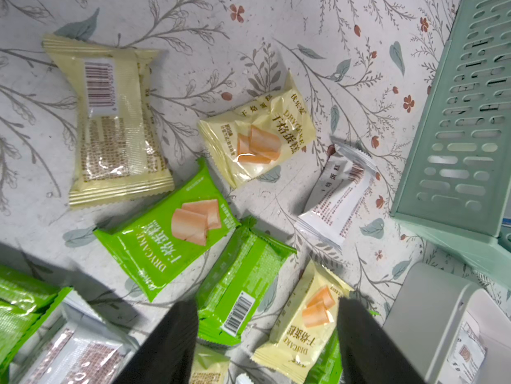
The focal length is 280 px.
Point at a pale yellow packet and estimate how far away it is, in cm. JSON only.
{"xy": [300, 335], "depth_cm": 21.6}
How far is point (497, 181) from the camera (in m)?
0.216
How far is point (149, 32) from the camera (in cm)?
17.2
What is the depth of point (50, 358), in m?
0.143
